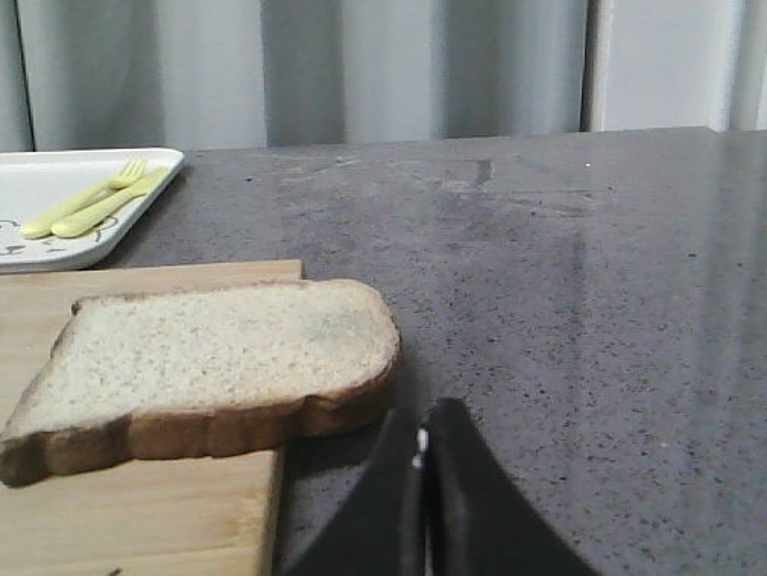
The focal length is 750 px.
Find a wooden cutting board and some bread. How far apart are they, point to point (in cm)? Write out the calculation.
Wooden cutting board: pixel (140, 547), depth ≈ 22.1 cm
Bread: pixel (234, 371), depth ≈ 27.9 cm
Offset across the image ≈ 4.4 cm
Depth offset = 27.9 - 22.1 = 5.8 cm
Straight-line distance = √(offset across the image² + depth offset²) = √(4.4² + 5.8²) = 7.3 cm
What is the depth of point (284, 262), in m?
0.42
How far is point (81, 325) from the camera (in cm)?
31.6
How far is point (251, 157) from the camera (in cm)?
70.4
